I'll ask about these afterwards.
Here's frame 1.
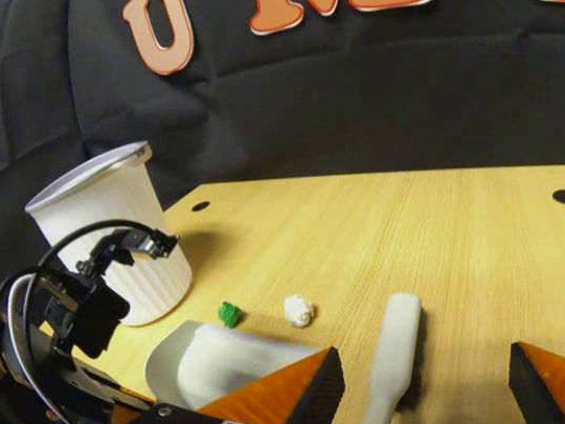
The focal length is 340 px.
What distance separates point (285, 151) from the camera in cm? 68.6 cm
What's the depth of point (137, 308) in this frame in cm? 41.4 cm
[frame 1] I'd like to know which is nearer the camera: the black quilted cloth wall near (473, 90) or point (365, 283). Point (365, 283)
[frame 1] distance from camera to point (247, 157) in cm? 74.2 cm
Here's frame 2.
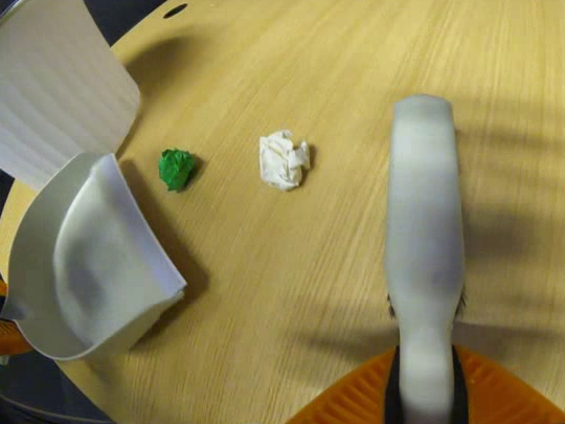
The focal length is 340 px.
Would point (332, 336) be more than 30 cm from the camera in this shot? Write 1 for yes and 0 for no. 0
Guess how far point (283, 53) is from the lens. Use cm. 31.6 cm
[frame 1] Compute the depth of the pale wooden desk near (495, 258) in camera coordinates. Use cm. 33.1 cm
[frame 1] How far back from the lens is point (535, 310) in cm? 24.4 cm
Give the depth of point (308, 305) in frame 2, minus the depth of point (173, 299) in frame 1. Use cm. -24.3 cm
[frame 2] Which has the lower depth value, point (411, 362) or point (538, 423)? Point (538, 423)
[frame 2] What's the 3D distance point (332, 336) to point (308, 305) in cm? 2.7 cm
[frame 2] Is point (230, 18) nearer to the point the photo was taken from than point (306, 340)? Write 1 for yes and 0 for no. 0
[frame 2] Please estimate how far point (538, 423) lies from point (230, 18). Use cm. 54.0 cm
